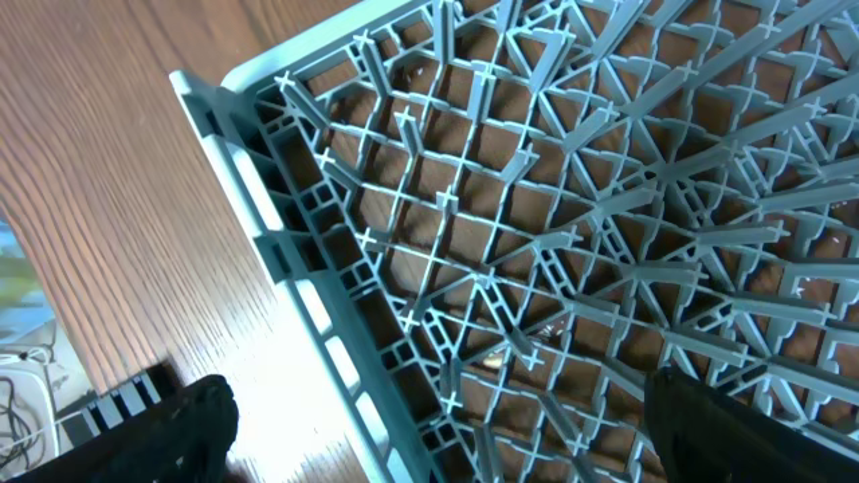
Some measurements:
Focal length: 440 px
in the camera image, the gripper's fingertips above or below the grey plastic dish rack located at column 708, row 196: Below.
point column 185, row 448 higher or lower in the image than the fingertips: Lower.
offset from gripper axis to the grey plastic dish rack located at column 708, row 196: Right 8.1 inches; down 1.5 inches.
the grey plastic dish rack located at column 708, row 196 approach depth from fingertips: 9.1 inches.
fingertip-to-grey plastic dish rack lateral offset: Right 8.1 inches.
